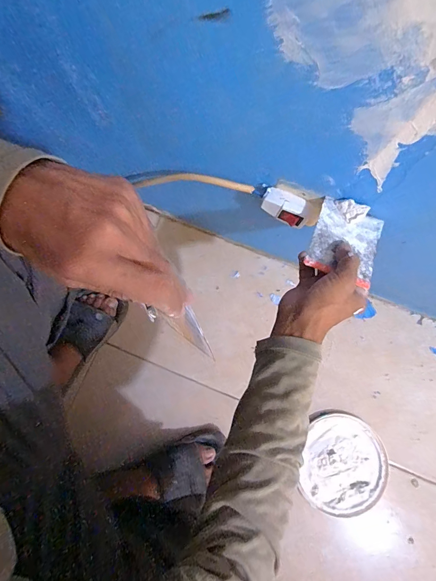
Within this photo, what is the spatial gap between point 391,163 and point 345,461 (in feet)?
1.79

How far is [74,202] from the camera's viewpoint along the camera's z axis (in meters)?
0.19

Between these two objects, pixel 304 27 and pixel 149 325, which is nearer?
pixel 304 27

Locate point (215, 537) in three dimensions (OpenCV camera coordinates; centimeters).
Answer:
(-0.3, 21.4, 28.4)

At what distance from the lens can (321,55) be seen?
0.812ft

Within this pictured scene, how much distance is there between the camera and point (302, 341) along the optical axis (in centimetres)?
33.2

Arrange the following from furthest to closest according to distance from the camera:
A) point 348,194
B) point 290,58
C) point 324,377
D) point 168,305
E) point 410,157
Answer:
point 324,377, point 348,194, point 410,157, point 290,58, point 168,305

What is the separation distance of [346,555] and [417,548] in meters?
0.13

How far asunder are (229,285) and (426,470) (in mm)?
525

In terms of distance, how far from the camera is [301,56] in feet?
0.83

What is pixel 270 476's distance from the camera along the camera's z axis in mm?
295

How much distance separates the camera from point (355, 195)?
0.39m

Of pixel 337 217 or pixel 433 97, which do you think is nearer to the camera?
pixel 433 97

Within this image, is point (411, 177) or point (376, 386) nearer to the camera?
point (411, 177)

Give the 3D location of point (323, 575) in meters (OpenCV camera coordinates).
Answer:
(0.196, 0.530, 0.608)

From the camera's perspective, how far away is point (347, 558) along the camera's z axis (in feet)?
2.00

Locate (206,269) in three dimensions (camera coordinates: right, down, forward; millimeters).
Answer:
(-24, -45, 697)

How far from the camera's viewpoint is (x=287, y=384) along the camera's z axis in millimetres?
323

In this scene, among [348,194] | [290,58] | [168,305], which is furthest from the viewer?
[348,194]

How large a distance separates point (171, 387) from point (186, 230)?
330mm

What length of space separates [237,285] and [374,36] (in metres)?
0.50

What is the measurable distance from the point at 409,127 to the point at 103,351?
60.9cm

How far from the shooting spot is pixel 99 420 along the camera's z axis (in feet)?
2.03
